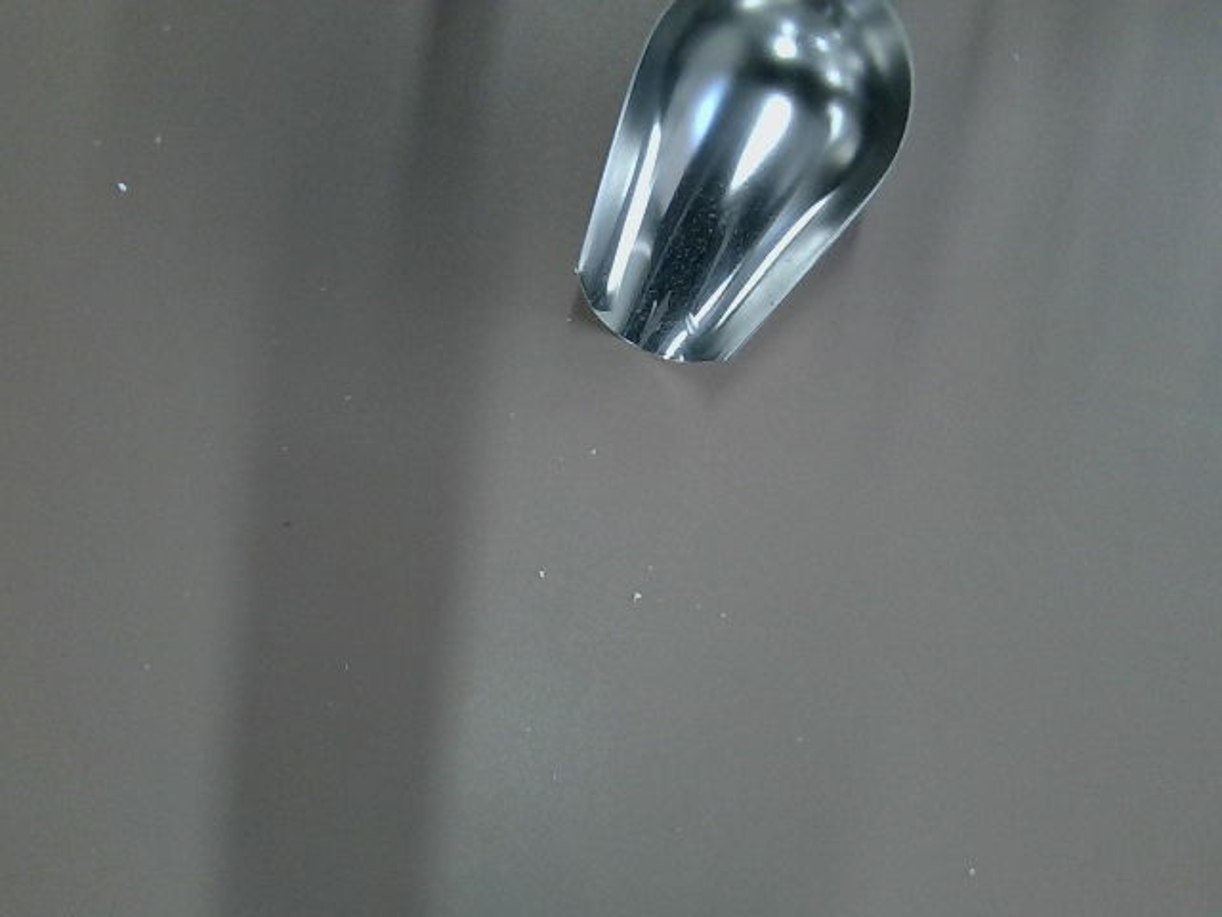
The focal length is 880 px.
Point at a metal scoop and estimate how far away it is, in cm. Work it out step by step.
Position in the image: (745, 172)
Edges: (616, 130), (864, 207)
Size in the image = sqrt((864 - 616)**2 + (207 - 130)**2) = 260 px
Actual size ~ 9.4 cm
Depth = focal length * actual size / size in the image = 880 * 9.4 / 260 = 31.8 cm
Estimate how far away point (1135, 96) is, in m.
0.345
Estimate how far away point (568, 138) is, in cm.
34.5
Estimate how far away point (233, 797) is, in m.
0.375
